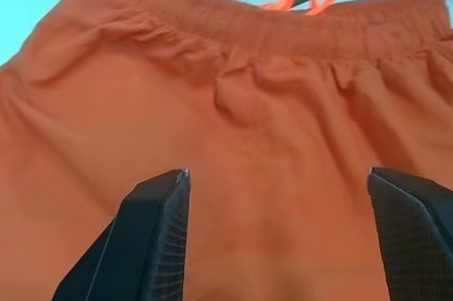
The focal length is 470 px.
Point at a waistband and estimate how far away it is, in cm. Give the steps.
Location: (374, 28)
Edges: (151, 14), (449, 29)
Size in pixels = √((449 - 151)² + (29 - 14)²) = 298 px
Real size ≈ 18.3 cm
Depth = focal length · real size / size in pixels = 470 · 18.3 / 298 = 28.9 cm
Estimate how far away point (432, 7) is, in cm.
28.2
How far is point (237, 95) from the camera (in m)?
0.260
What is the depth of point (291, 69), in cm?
26.5
